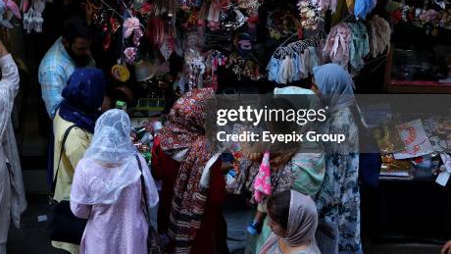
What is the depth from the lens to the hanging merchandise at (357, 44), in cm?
555.5
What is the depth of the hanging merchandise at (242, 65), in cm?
596.9
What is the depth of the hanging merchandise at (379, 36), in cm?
561.3
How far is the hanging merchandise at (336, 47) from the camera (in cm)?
550.4
